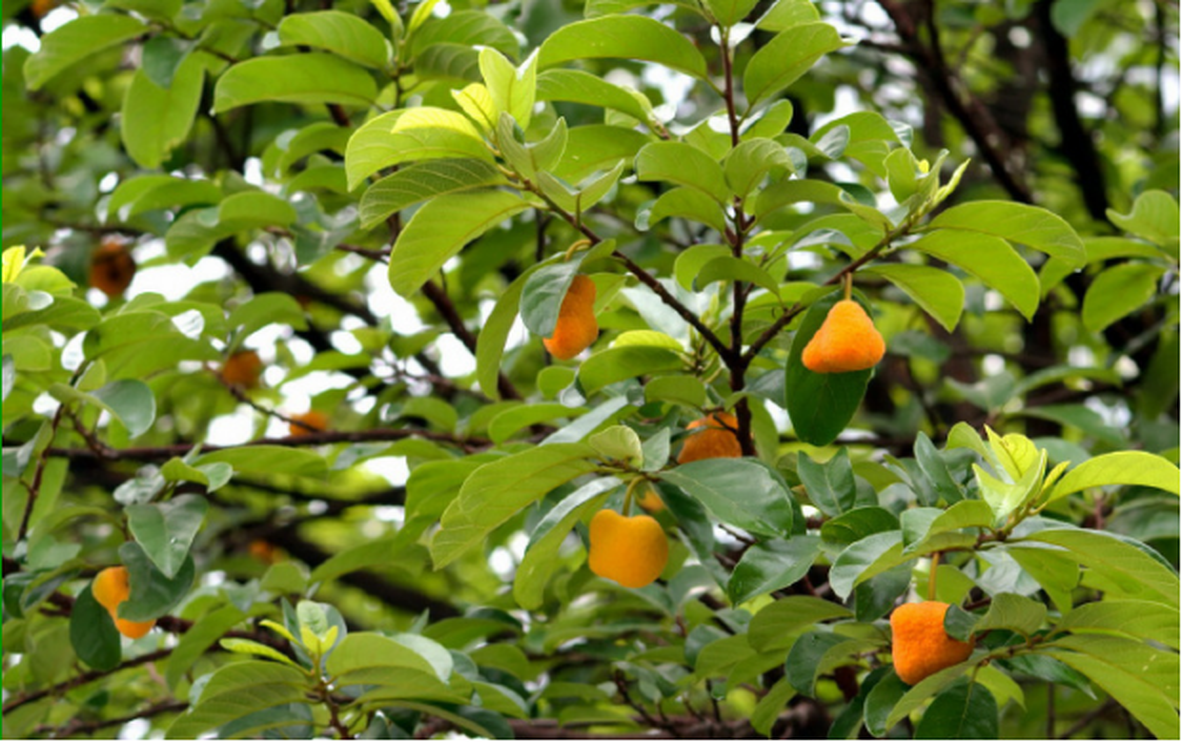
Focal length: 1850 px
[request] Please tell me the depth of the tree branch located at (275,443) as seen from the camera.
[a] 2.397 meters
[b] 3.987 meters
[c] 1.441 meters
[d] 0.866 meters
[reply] [c] 1.441 meters
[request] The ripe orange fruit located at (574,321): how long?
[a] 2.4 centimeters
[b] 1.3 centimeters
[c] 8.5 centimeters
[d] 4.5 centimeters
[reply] [d] 4.5 centimeters
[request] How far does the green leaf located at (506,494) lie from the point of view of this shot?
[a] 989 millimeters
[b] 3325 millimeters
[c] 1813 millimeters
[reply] [a] 989 millimeters
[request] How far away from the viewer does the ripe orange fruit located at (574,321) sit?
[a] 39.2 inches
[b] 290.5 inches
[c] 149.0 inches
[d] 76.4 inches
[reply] [a] 39.2 inches
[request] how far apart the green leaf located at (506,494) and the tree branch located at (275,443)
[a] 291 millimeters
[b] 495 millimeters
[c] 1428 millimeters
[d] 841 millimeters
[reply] [b] 495 millimeters
